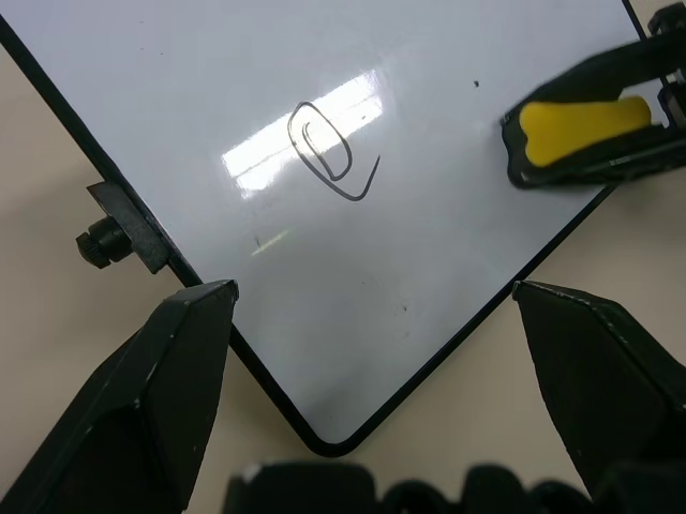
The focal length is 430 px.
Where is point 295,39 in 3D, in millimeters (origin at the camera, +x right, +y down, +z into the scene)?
(-16, -73, 140)

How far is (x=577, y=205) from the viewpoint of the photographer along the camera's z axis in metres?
0.196

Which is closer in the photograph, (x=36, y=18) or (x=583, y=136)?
(x=36, y=18)

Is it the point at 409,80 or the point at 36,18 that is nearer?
the point at 36,18

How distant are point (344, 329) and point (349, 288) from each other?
0.014 metres

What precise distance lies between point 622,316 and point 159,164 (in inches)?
4.64

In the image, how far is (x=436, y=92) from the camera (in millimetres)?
164

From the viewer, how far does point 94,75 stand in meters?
0.113

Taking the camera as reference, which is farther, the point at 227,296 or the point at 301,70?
the point at 301,70

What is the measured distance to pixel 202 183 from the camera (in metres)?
0.126

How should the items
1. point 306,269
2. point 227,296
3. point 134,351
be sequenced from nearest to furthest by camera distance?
point 134,351, point 227,296, point 306,269

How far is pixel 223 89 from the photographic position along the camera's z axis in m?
0.130

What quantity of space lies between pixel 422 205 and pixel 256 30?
0.082m

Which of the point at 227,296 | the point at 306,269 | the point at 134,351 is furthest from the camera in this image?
the point at 306,269

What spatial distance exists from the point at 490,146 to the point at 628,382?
13.0 centimetres

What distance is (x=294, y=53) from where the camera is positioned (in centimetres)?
14.0

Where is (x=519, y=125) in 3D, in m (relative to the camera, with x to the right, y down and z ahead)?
(0.072, -0.054, 0.173)

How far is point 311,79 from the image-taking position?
14.2 centimetres

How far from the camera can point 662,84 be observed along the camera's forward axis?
182 mm

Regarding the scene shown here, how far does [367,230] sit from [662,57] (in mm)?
143

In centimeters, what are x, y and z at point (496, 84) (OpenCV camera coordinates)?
(6.5, -7.4, 17.9)

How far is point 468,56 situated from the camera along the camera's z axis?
0.565 feet

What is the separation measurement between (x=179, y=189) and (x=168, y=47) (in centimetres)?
4.2
